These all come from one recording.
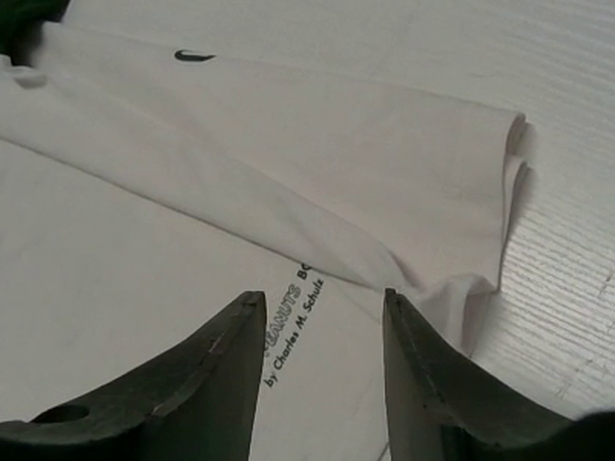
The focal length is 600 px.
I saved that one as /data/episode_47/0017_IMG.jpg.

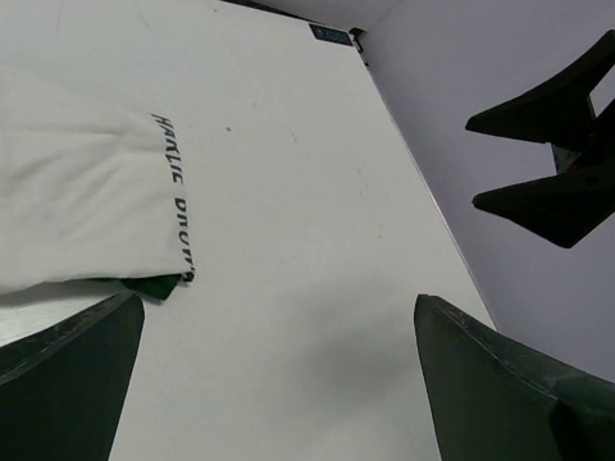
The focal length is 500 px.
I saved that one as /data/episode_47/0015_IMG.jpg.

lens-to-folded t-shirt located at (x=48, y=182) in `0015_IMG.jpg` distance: 0.405 m.
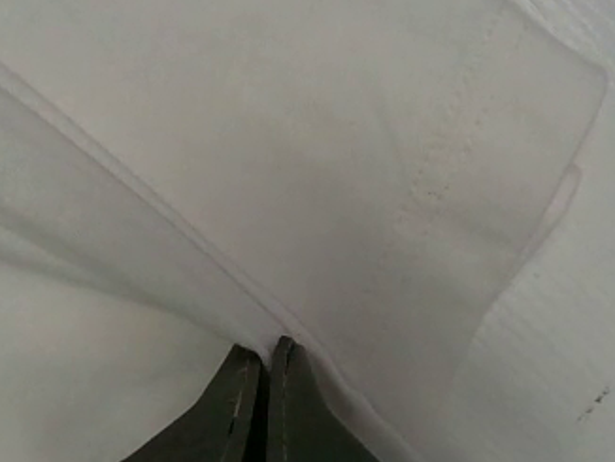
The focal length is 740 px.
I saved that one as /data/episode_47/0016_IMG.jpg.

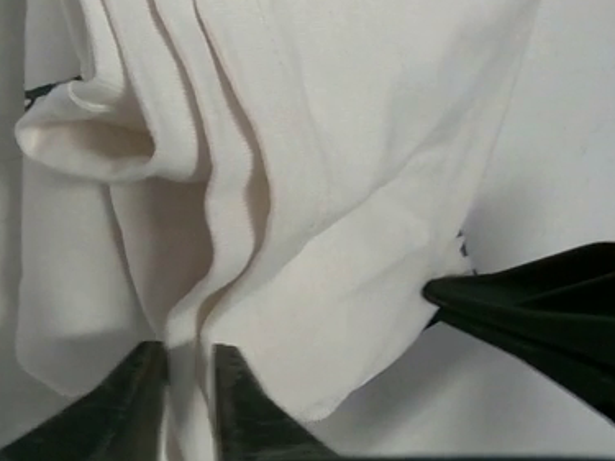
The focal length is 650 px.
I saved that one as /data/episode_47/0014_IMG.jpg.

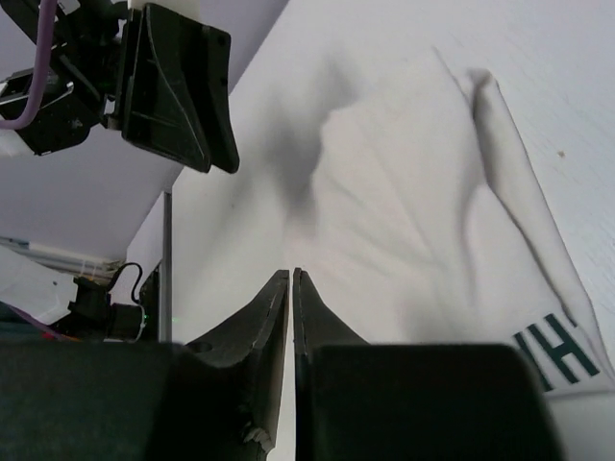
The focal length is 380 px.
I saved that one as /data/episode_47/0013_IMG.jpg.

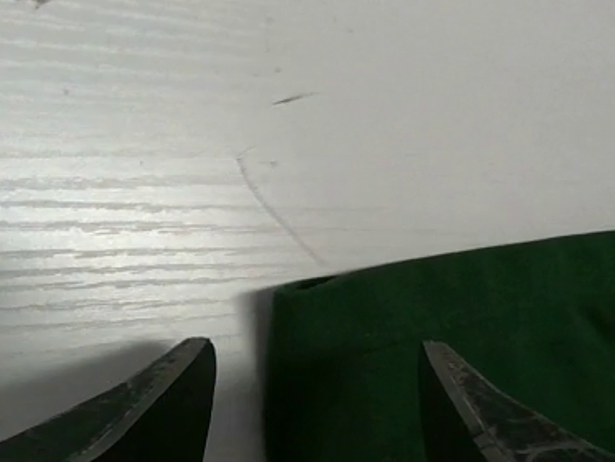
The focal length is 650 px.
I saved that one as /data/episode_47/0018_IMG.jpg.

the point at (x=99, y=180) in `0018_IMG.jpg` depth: 0.160 m.
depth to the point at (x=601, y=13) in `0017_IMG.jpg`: 0.257 m.
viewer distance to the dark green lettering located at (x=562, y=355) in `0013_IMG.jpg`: 0.168 m.
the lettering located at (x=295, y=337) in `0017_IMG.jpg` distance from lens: 0.287 m.
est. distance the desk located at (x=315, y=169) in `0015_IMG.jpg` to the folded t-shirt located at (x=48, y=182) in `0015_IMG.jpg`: 0.380 m.
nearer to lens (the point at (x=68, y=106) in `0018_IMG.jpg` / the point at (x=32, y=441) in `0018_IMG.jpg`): The point at (x=32, y=441) in `0018_IMG.jpg`.
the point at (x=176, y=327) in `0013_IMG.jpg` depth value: 0.581 m.
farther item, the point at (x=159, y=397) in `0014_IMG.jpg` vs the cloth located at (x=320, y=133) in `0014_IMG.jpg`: The cloth located at (x=320, y=133) in `0014_IMG.jpg`.
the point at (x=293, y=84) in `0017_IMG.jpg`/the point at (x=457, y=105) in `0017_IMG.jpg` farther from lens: The point at (x=293, y=84) in `0017_IMG.jpg`.
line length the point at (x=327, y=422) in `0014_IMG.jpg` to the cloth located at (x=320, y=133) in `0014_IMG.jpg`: 0.169 m.
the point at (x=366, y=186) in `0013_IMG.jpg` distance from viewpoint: 0.264 m.
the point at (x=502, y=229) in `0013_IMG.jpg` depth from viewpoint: 0.199 m.
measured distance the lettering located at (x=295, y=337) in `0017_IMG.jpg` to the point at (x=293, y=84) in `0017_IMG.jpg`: 0.134 m.
